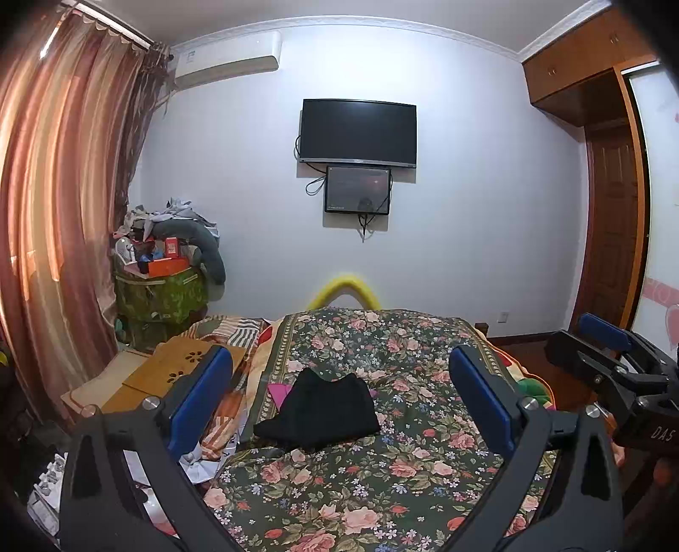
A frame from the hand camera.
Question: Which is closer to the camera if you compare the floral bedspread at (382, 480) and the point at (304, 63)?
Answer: That would be the floral bedspread at (382, 480).

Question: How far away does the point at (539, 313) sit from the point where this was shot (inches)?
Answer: 70.1 in.

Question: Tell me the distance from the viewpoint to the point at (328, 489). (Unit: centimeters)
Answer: Roughly 30.1 cm.

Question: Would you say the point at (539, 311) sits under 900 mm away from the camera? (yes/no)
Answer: no

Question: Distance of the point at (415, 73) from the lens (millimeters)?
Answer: That's 1362 mm.

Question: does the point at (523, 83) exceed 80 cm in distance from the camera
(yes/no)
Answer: yes

